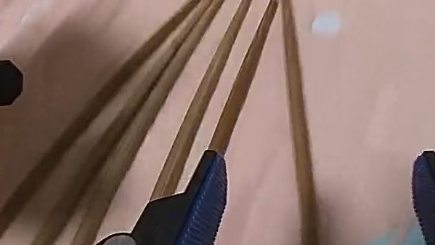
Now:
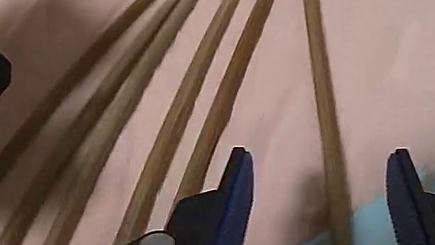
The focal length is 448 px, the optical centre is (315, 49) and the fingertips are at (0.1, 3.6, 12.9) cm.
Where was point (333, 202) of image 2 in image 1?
out of view
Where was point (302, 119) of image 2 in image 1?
[283, 185]
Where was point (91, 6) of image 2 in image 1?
[86, 63]
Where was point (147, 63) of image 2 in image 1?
[140, 124]
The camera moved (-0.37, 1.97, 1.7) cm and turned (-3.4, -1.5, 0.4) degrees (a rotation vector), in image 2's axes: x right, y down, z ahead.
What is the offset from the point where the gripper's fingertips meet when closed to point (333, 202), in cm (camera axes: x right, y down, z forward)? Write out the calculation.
Match in image 1: out of view, so can't triangulate
Depth by eye ≈ 16.0 cm
Right of the camera ≈ 0.7 cm
Down from the camera ≈ 5.7 cm
From the fingertips = (right, down, depth) − fingertips = (0.7, 5.7, 16.0) − (0.1, 3.6, 12.9) = (0.6, 2.1, 3.1) cm
Between the fingers? no
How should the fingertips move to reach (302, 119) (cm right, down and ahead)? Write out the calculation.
Match in image 1: (283, 185)
Lens distortion: too large to triangulate
Depth by eye ≈ 18.7 cm
Right of the camera = (x − centre x) × depth / focal length = (302 − 315) × 18.7 / 448 = -0.5 cm
Down from the camera = (y − centre y) × depth / focal length = (119 − 49) × 18.7 / 448 = 2.9 cm
From the fingertips = (right, down, depth) − fingertips = (-0.5, 2.9, 18.7) − (0.1, 3.6, 12.9) = (-0.6, -0.7, 5.8) cm
Between the fingers? no
